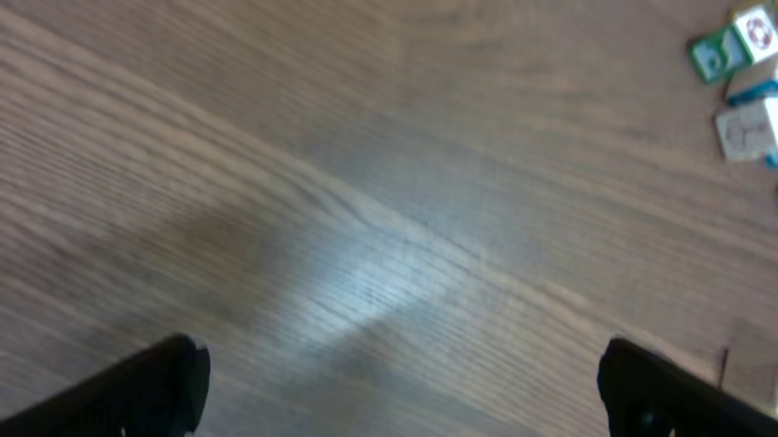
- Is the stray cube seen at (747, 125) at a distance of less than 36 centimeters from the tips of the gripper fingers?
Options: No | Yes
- Yes
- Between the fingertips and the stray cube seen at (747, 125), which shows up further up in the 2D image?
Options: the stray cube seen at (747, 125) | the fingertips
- the stray cube seen at (747, 125)
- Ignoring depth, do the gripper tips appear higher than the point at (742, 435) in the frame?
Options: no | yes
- yes
